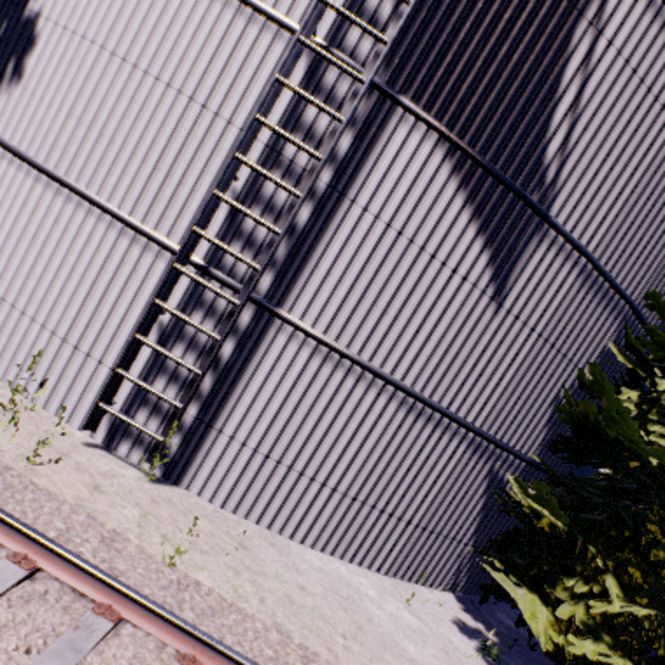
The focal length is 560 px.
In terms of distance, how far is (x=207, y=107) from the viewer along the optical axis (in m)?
7.78

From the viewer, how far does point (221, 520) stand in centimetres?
739

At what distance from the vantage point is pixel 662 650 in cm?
702

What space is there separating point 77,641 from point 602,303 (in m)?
8.44

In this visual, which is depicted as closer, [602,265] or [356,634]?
[356,634]

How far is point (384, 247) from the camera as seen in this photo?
25.4 ft

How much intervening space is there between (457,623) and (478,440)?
9.78 feet

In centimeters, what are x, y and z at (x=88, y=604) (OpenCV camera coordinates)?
(-195, 219, 430)

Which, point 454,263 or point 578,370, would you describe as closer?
point 454,263

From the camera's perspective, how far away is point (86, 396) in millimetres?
7788

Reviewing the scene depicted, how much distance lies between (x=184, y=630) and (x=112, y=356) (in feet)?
14.5

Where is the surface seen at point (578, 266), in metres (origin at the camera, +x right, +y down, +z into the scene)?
(3.72, -0.93, 8.47)

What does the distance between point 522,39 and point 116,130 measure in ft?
17.6

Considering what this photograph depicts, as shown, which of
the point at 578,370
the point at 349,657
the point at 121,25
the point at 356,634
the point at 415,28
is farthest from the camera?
the point at 578,370

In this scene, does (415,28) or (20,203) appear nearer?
(415,28)

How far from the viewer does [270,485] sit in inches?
309

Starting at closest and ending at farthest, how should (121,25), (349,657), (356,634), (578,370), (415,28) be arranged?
(349,657) < (356,634) < (415,28) < (121,25) < (578,370)

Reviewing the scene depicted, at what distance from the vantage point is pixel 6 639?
3.59m

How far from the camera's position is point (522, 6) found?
768cm

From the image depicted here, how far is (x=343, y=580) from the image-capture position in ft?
25.0

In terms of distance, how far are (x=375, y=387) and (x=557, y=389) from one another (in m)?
3.32

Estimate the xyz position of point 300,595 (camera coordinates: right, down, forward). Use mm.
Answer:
(-395, 3262, 6512)

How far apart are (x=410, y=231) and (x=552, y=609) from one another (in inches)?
240
